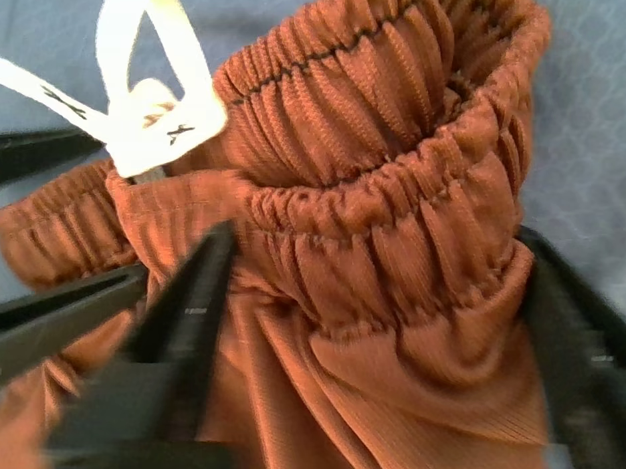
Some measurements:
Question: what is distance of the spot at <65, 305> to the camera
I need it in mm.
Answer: 145 mm.

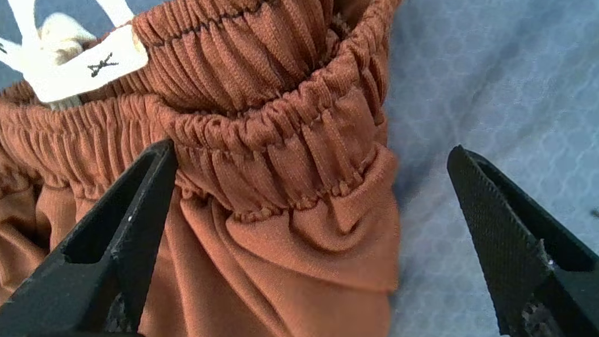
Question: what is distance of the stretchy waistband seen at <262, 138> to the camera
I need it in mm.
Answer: 107 mm.

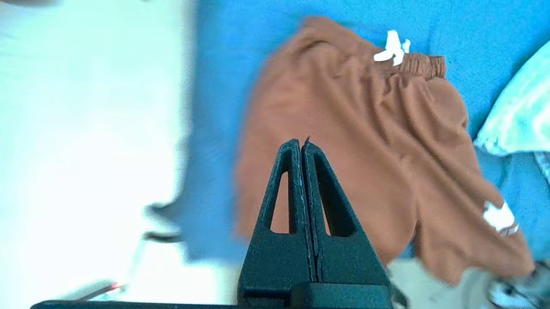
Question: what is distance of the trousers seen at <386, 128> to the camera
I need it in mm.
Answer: 437 mm.

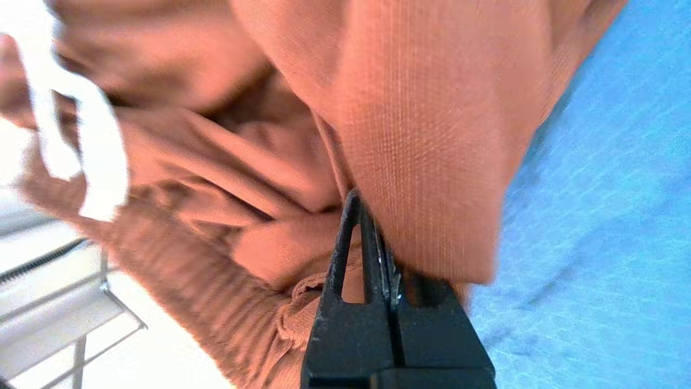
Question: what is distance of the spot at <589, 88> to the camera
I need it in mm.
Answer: 118 mm.

